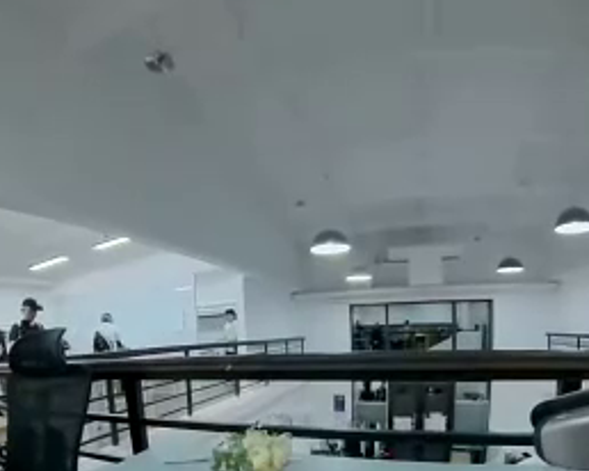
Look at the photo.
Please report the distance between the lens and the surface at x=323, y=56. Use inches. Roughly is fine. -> ~124 in
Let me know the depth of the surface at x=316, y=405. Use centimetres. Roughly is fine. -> ~689 cm
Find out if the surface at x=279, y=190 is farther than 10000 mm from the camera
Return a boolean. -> False
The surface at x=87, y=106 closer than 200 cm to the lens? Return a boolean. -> False
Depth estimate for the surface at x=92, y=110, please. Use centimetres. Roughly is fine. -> ~271 cm
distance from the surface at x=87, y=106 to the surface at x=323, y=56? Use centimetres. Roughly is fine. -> ~197 cm
